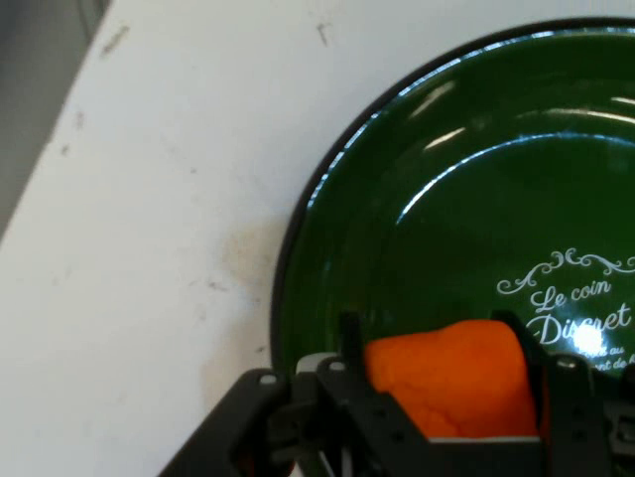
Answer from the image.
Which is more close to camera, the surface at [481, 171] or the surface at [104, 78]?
The surface at [481, 171].
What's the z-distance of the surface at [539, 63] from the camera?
Around 22.0 cm.
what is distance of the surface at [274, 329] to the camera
Around 22.6 cm.
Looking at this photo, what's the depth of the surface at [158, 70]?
Around 27.4 cm.
